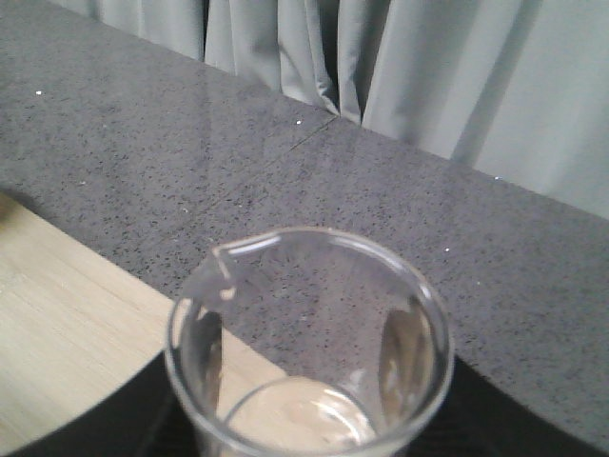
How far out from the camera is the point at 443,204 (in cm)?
42.7

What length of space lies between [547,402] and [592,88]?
277 millimetres

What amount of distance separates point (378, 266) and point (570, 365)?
26.1 cm

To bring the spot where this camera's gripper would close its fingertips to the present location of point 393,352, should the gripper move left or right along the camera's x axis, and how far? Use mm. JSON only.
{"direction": "right", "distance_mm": 19}

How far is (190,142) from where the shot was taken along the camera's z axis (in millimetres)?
445

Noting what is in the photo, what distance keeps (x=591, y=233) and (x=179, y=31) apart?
0.519 meters

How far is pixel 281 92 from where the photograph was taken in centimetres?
56.8

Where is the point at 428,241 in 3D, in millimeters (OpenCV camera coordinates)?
(99, 19, 380)

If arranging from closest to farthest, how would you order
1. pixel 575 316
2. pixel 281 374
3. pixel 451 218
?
pixel 281 374, pixel 575 316, pixel 451 218

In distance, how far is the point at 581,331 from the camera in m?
0.324

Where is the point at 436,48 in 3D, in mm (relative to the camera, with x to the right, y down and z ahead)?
(127, -168, 462)

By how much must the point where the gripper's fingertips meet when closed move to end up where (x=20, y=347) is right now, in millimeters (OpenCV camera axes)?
(-146, 33, 120)

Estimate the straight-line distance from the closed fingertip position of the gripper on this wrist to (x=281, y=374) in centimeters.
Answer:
1.9

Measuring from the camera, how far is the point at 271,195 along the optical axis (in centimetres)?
39.9

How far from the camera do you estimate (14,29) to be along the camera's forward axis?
589 millimetres

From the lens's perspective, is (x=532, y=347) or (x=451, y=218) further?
(x=451, y=218)

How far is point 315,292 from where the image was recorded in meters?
0.150

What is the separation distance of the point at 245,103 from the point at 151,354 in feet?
1.148

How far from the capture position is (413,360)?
0.094 metres

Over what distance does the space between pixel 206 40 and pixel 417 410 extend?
1.955 ft

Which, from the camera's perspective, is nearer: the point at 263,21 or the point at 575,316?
the point at 575,316

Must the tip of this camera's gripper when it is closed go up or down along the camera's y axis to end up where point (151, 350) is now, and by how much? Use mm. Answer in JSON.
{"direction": "down", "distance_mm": 37}

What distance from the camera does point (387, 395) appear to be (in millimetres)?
110

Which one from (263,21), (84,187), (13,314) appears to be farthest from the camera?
(263,21)

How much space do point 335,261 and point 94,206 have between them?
0.297 metres

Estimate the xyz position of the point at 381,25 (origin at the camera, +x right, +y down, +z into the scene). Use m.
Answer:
(0.073, -0.193, 0.468)

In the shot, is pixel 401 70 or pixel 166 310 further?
pixel 401 70
